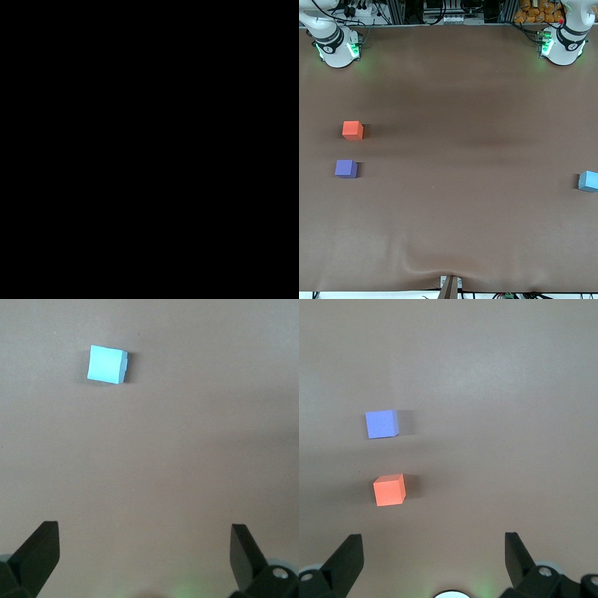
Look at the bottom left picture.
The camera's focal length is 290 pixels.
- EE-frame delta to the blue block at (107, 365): Left: 3.6 in, up: 5.8 in, forward: 15.0 in
